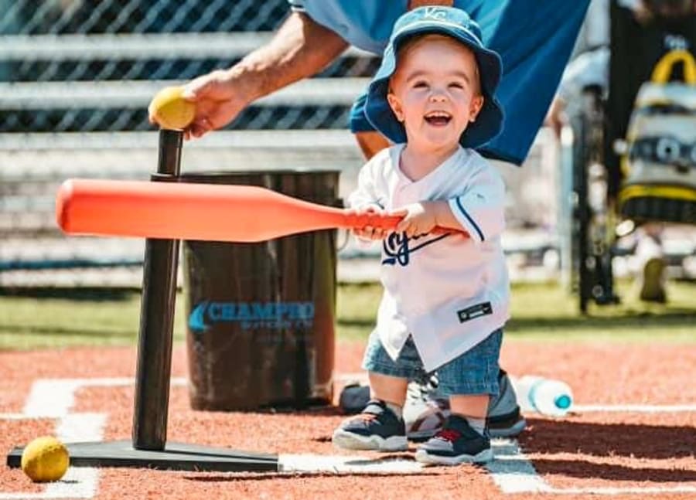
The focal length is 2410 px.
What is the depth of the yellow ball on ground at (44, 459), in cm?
539.6
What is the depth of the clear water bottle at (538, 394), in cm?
712.6
